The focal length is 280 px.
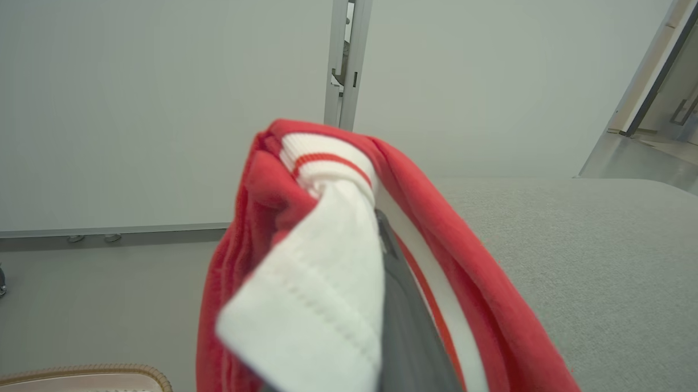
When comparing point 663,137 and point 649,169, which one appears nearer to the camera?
point 649,169

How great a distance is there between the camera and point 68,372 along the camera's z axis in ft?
1.156

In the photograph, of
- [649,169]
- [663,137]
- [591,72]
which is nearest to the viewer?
[591,72]

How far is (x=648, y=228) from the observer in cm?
46.6

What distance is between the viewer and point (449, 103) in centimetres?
79.9

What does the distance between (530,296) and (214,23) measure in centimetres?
72.4

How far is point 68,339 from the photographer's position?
20.98 inches

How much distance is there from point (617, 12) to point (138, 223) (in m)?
1.453

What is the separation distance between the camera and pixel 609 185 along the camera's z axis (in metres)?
0.632

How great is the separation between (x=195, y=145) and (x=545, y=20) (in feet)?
3.121

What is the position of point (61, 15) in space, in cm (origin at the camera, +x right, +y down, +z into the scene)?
(-53.8, -34.0, 51.4)

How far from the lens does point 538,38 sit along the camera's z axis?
0.756 meters

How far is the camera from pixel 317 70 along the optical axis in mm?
680

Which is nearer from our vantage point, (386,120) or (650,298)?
(650,298)

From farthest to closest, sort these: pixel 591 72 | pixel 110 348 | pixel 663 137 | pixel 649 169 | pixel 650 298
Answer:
1. pixel 663 137
2. pixel 649 169
3. pixel 591 72
4. pixel 110 348
5. pixel 650 298

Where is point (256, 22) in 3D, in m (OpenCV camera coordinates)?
(-0.194, -0.363, 0.605)

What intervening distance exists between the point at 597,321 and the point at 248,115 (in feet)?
2.387

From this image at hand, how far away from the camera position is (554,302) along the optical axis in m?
0.288

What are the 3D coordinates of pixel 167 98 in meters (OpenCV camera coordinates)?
(-0.399, -0.216, 0.627)

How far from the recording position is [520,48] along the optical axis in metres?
0.761

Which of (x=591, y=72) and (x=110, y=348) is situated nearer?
(x=110, y=348)

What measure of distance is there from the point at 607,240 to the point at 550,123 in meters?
0.644

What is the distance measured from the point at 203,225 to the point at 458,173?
0.802 metres
